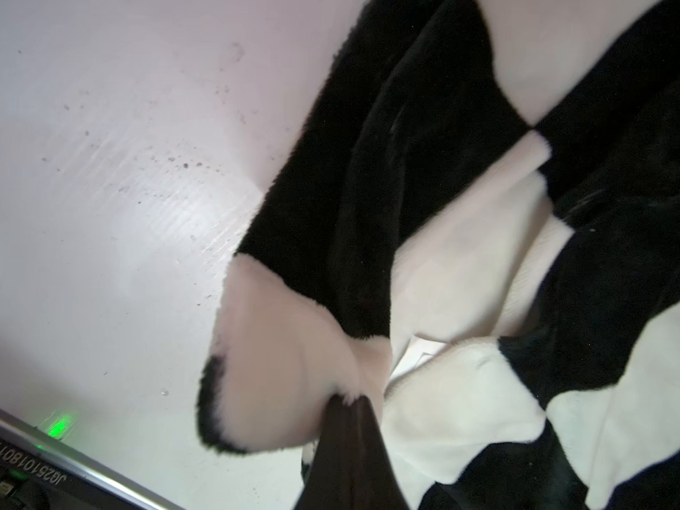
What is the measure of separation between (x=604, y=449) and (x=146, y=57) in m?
0.392

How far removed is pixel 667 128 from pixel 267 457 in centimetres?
29.9

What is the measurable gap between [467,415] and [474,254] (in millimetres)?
116

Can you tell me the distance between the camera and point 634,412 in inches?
8.55

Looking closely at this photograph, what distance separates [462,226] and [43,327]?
235mm

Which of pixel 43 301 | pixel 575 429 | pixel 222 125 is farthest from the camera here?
pixel 575 429

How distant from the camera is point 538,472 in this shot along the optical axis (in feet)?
0.761

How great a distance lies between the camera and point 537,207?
0.515 ft

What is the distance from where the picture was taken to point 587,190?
0.486ft

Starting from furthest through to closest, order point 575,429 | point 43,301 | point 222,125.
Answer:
point 575,429, point 43,301, point 222,125

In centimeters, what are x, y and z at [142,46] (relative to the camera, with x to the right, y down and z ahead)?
(-8.3, -8.3, 12.2)

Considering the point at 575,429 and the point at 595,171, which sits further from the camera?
the point at 575,429

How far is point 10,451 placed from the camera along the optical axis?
179mm

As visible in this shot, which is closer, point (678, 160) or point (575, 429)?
point (678, 160)

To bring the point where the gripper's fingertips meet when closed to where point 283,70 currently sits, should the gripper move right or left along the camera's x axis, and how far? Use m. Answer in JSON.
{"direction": "left", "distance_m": 0.028}

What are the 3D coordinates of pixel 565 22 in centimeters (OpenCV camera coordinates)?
(10.6, -10.2, 12.9)

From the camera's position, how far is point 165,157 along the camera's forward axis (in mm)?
136

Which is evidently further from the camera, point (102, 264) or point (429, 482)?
point (429, 482)

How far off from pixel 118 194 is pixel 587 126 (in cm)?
23.9

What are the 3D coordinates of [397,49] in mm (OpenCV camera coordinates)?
(26, -87, 128)

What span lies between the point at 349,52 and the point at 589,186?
14.0cm

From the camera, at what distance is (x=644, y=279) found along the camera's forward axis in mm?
173

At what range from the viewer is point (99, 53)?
0.122 meters

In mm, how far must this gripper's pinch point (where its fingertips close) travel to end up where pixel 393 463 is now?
158

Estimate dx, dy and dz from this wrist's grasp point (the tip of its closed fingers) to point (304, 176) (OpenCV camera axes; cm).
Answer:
(-2.0, -8.4, 4.0)

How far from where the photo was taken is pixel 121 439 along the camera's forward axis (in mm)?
189

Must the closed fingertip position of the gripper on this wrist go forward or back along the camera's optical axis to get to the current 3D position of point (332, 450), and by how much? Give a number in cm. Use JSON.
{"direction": "back", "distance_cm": 2.5}
